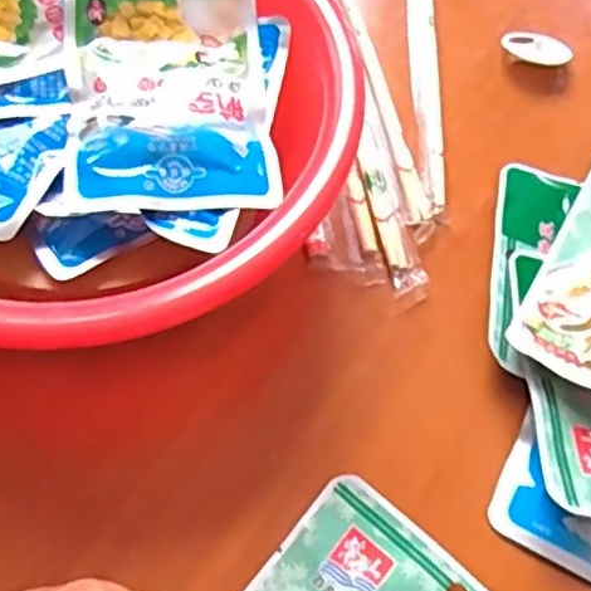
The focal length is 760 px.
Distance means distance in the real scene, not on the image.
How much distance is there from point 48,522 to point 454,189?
0.232 m

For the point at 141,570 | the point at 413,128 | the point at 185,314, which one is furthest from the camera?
the point at 413,128

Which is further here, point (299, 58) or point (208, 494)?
point (299, 58)

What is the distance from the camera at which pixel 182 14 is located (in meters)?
0.337

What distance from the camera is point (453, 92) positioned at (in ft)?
1.321

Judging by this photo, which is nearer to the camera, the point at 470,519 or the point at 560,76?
the point at 470,519

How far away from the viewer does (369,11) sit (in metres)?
0.422

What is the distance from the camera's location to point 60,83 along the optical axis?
0.317 metres

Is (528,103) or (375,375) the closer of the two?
(375,375)

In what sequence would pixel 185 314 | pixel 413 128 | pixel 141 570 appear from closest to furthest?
pixel 185 314 < pixel 141 570 < pixel 413 128

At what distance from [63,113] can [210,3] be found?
0.292ft

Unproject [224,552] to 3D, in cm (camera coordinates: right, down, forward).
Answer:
(-2.7, 9.3, 29.6)

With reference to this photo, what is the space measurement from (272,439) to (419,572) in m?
0.070

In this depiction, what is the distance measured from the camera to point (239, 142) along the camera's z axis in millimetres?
315

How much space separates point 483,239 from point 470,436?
92 mm

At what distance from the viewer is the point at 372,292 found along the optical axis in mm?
346

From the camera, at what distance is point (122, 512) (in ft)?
0.974

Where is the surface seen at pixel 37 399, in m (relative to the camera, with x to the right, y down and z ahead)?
(-0.106, 0.042, 0.312)

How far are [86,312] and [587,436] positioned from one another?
0.636 feet

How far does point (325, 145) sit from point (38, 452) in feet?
0.540

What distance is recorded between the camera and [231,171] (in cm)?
31.0

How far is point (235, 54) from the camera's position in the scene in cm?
33.8

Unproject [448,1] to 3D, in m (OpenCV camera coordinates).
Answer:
(0.089, -0.170, 0.434)
